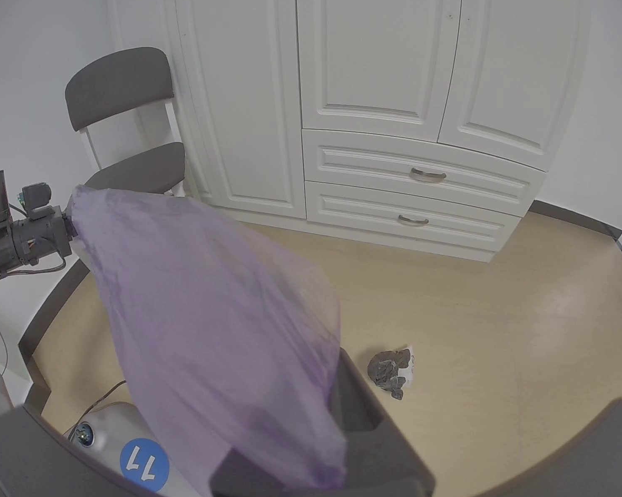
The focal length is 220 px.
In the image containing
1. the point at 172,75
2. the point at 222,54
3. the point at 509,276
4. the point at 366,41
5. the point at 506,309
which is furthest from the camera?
the point at 509,276

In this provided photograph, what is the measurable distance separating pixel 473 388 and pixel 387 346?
0.291m

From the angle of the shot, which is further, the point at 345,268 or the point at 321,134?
the point at 345,268

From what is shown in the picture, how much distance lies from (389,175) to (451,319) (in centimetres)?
51.1

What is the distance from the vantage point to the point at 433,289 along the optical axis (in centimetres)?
70.4

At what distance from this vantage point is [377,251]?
0.841 meters

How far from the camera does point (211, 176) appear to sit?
0.835 meters

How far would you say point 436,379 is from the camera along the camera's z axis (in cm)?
50.0

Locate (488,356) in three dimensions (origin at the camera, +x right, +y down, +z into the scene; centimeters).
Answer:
(54.8, 34.6, 51.3)

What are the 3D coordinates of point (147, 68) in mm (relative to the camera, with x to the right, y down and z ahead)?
(-535, -570, 455)

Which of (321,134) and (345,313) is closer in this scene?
(321,134)

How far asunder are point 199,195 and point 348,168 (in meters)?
0.704

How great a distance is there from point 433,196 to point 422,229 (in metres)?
0.144

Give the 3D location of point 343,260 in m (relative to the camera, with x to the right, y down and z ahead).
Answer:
(0.124, 0.045, 0.819)

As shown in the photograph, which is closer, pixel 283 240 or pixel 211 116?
pixel 211 116

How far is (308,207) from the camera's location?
2.670 feet

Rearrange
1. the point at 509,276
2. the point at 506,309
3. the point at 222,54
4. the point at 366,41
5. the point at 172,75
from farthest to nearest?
the point at 509,276 > the point at 506,309 > the point at 172,75 > the point at 222,54 > the point at 366,41

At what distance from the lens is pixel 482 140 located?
18.01 inches

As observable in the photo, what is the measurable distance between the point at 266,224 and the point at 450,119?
80.1cm

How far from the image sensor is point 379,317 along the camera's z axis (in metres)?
0.648

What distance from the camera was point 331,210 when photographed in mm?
795

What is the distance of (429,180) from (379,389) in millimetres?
618

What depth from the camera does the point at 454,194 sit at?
0.601 meters
